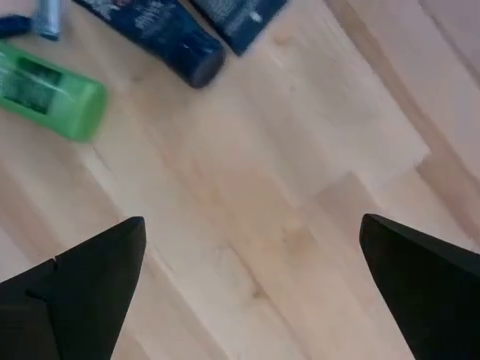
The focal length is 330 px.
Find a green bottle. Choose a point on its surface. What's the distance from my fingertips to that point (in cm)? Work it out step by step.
Where the fingertips would meet: at (261, 234), depth: about 10.9 cm
Green bottle: at (14, 79), depth: about 18.1 cm
Ahead = object depth - fingertip depth = 18.1 - 10.9 = 7.2 cm
Right of the fingertips: about -13.1 cm
Down from the fingertips: about -7.4 cm
Straight-line distance = sqrt(ahead^2 + right^2 + down^2) = sqrt(7.2^2 + (-13.1)^2 + (-7.4)^2) = 16.7 cm
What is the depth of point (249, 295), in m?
0.207
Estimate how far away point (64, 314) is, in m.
0.063
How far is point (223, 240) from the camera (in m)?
0.206
